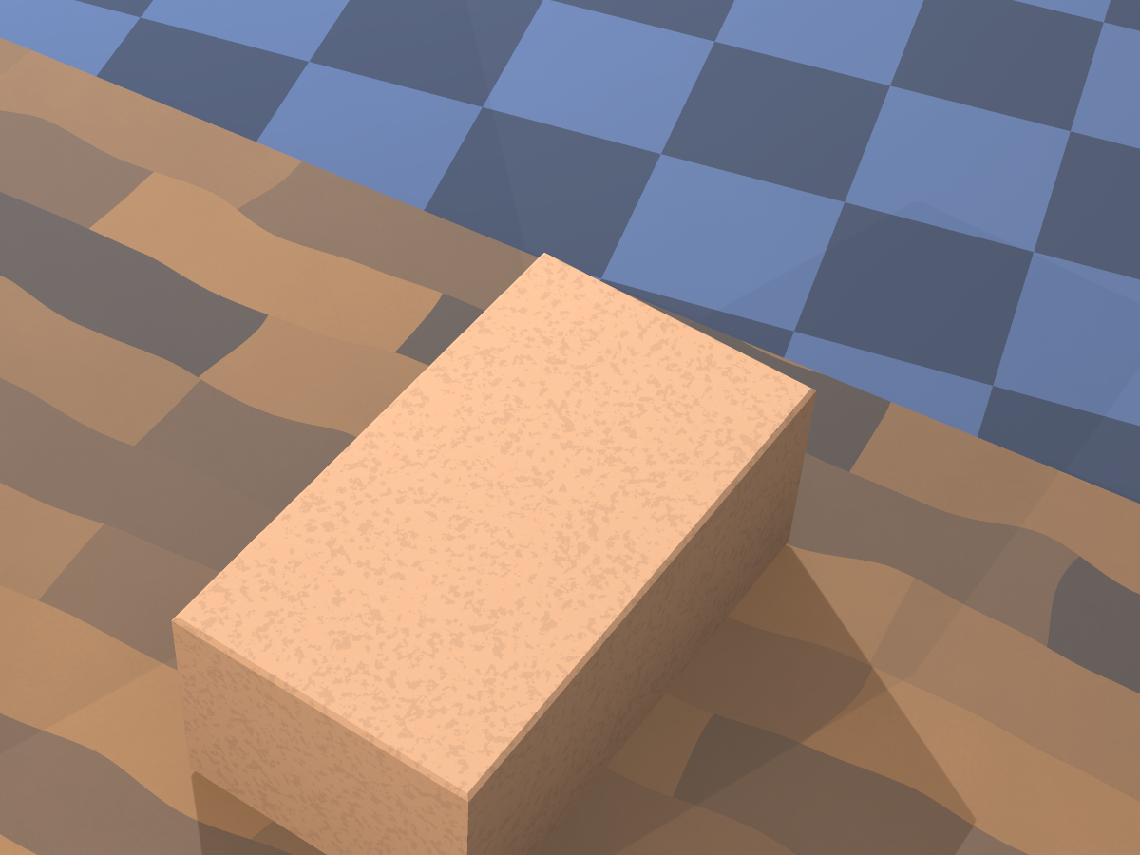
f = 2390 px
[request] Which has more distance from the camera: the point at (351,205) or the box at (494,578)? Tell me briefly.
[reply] The point at (351,205) is deeper.
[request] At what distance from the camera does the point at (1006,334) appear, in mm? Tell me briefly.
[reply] Approximately 500 millimeters.
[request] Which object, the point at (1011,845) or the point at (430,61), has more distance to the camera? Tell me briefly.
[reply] That would be the point at (430,61).
